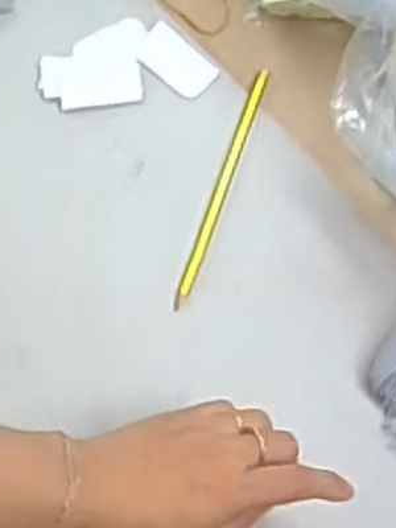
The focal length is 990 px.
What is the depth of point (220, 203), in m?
0.633
